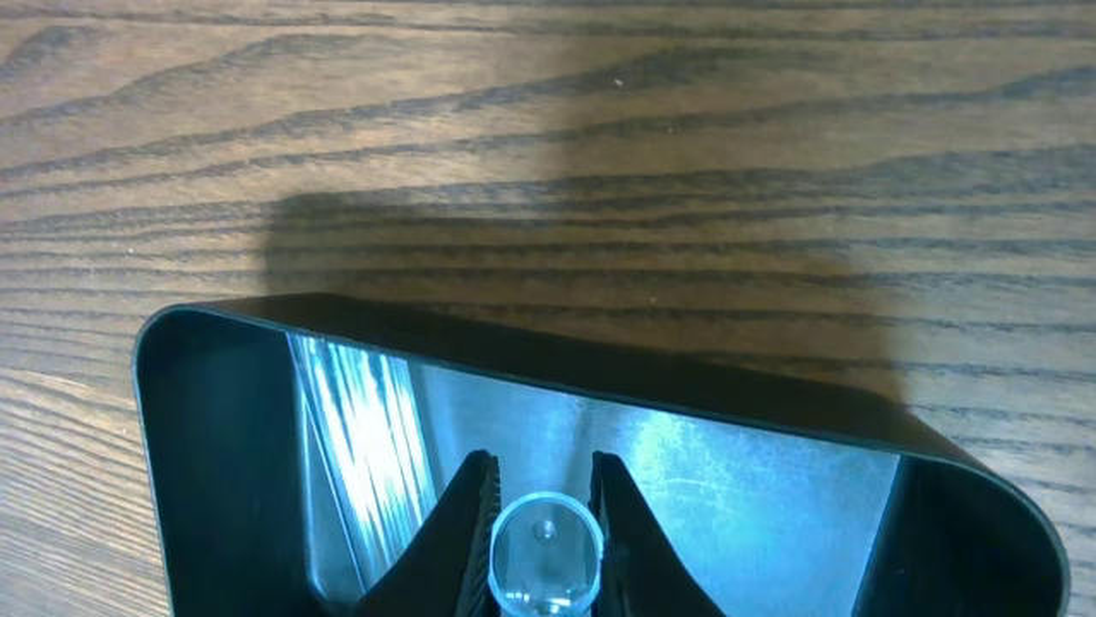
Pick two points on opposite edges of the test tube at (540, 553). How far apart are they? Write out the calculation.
True size ~ 1.4 cm
Opposite edges: (490, 553), (601, 553)
Size in the image = 601 - 490 = 111 px
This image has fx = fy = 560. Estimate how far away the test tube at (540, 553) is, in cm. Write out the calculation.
Depth = focal length * true size / size in the image = 560 * 1.4 / 111 = 7.1 cm
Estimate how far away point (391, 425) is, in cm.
16.6
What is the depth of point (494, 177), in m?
0.141
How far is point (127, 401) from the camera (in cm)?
20.3
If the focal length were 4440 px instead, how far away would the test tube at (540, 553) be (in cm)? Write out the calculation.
Depth = focal length * true size / size in the image = 4440 * 1.4 / 111 = 56.0 cm
